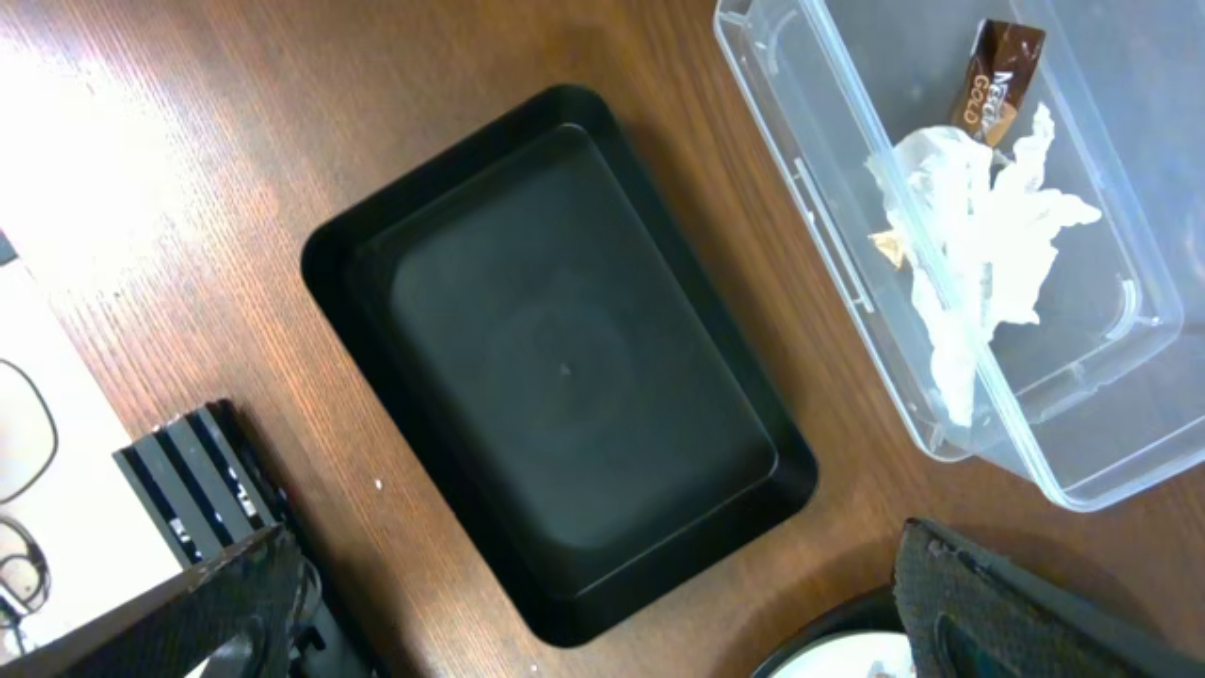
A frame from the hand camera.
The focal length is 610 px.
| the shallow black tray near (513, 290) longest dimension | 11.0 inches |
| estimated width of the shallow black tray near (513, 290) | 7.7 inches |
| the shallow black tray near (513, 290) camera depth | 14.4 inches |
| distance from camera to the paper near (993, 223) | 13.3 inches |
